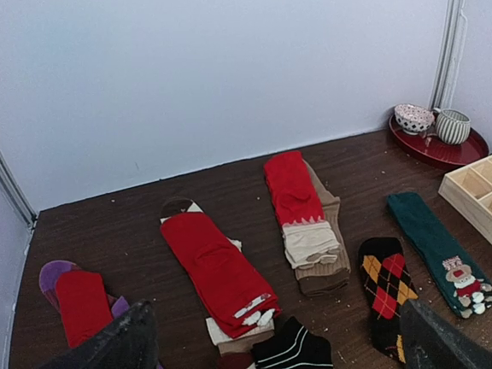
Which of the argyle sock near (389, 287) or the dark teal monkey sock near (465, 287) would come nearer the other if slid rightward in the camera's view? the argyle sock
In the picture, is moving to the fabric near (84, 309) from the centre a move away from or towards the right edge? away from
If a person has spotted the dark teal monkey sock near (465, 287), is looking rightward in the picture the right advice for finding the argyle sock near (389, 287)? no
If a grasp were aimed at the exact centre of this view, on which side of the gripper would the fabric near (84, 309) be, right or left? left
